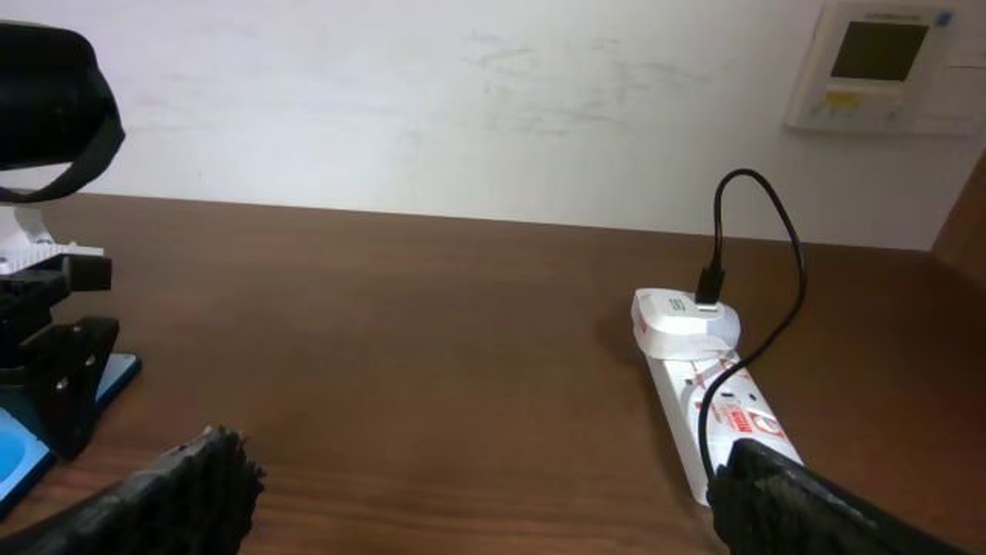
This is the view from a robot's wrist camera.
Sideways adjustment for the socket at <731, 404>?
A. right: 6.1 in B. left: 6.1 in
A
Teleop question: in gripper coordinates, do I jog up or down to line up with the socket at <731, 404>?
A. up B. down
B
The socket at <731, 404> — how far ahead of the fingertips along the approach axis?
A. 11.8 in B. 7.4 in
B
